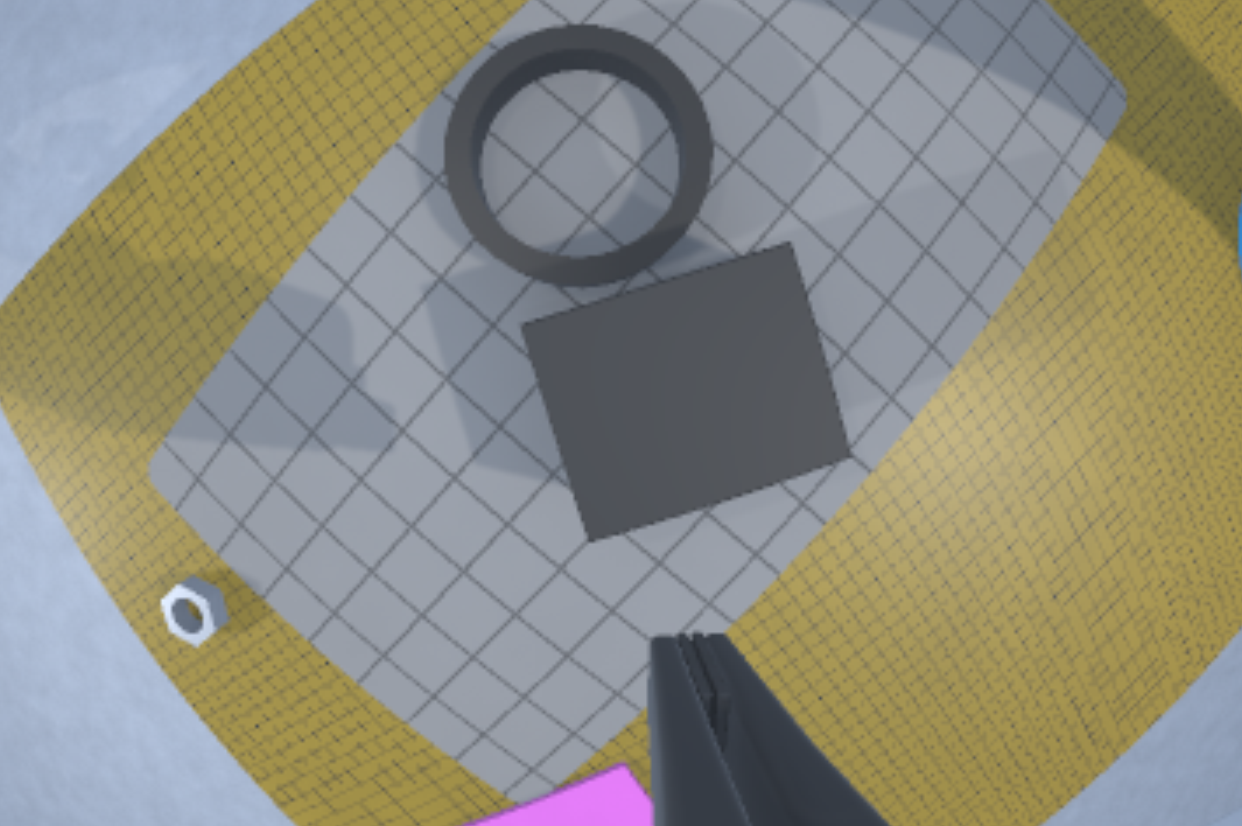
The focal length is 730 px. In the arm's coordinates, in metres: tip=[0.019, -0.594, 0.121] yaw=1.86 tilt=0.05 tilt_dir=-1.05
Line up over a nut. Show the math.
Nut: pixel (187, 617)
Where the gripper would land: (643, 494)
Gap right in the image ~ -0.199 m
Gap up in the image ~ -0.069 m
Image right, in the arm's axes = (cos(yaw), sin(yaw)) = (cos(1.86), sin(1.86)) = (-0.285, 0.958)
Image up, in the arm's axes = (-sin(yaw), cos(yaw)) = (-0.958, -0.285)
Move = gap right * image right + gap up * image up = -0.199 * (-0.285, 0.958) + (-0.069) * (-0.958, -0.285) = (0.123, -0.171) m
New position = tip + move = (0.019, -0.594) + (0.123, -0.171) = (0.142, -0.765) m
Distance to move = sqrt(0.123**2 + (-0.171)**2) = 0.211 m
Lined up before moving (within 0.02 m)? 0.211 >= 0.02, so no
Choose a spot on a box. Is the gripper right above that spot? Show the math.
Box: pixel (687, 390)
Where the gripper would land: (643, 494)
Gap right in the image ~ 0.007 m
Gap up in the image ~ 0.046 m
Image right, in the arm's axes = (cos(yaw), sin(yaw)) = (cos(1.86), sin(1.86)) = (-0.285, 0.958)
Image up, in the arm's axes = (-sin(yaw), cos(yaw)) = (-0.958, -0.285)
Move = gap right * image right + gap up * image up = 0.007 * (-0.285, 0.958) + 0.046 * (-0.958, -0.285) = (-0.046, -0.006) m
New position = tip + move = (0.019, -0.594) + (-0.046, -0.006) = (-0.027, -0.600) m
Distance to move = sqrt((-0.046)**2 + (-0.006)**2) = 0.046 m
Lined up (within 0.02 m)? 0.046 >= 0.02, so no
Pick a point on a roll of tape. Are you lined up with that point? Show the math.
Roll of tape: pixel (561, 61)
Where the gripper would land: (643, 494)
Gap right in the image ~ -0.033 m
Gap up in the image ~ 0.162 m
Image right, in the arm's axes = (cos(yaw), sin(yaw)) = (cos(1.86), sin(1.86)) = (-0.285, 0.958)
Image up, in the arm's axes = (-sin(yaw), cos(yaw)) = (-0.958, -0.285)
Move = gap right * image right + gap up * image up = -0.033 * (-0.285, 0.958) + 0.162 * (-0.958, -0.285) = (-0.146, -0.078) m
New position = tip + move = (0.019, -0.594) + (-0.146, -0.078) = (-0.127, -0.672) m
Distance to move = sqrt((-0.146)**2 + (-0.078)**2) = 0.166 m
Lined up (within 0.02 m)? 0.166 >= 0.02, so no
